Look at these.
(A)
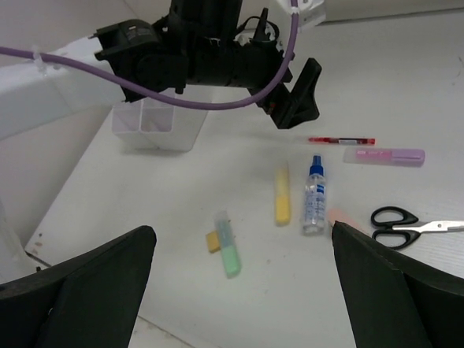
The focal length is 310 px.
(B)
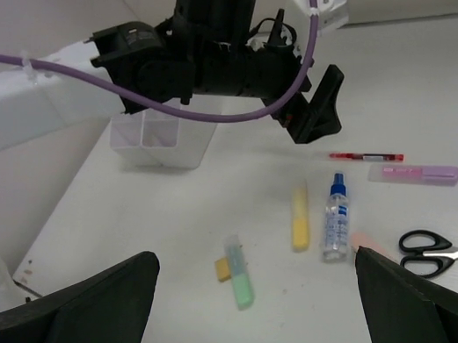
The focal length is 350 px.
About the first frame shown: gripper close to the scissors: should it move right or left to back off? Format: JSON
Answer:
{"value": "left"}
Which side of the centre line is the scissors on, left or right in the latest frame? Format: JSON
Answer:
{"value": "right"}
